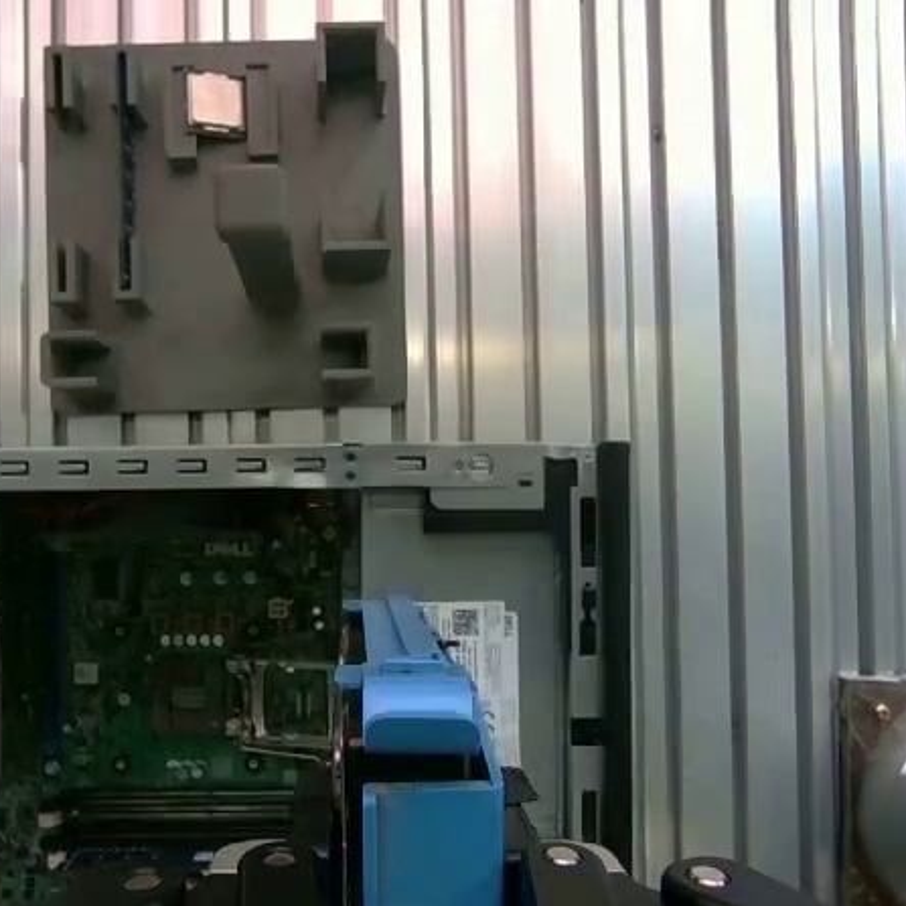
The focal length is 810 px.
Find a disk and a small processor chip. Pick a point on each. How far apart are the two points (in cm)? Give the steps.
Disk: pixel (420, 809), depth ≈ 11.9 cm
Small processor chip: pixel (213, 100), depth ≈ 46.2 cm
Gap in the image plane ≈ 29.0 cm
Depth gap = 46.2 - 11.9 = 34.3 cm
Straight-line distance = sqrt(gap in the image plane^2 + depth gap^2) = sqrt(29.0^2 + 34.3^2) = 44.9 cm
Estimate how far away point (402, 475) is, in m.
0.303
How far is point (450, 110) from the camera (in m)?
0.483
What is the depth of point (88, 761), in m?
0.450
